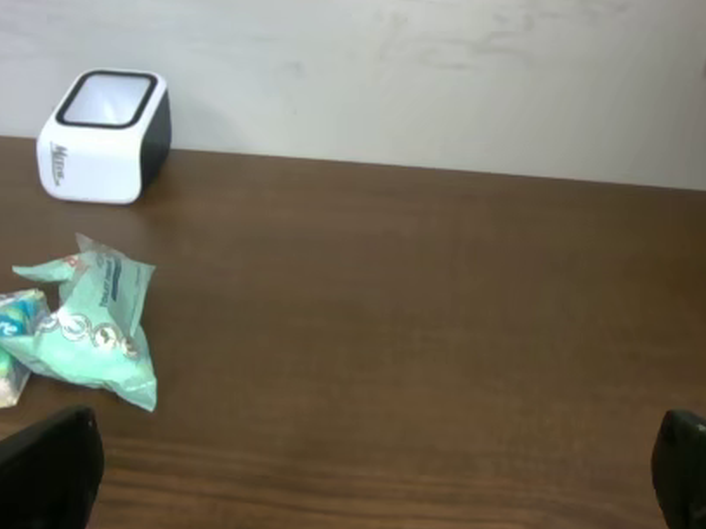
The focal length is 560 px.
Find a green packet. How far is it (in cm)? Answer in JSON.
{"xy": [85, 347], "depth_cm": 29.7}
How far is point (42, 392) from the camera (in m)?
0.313
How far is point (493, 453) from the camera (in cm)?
29.9
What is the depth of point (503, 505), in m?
0.273
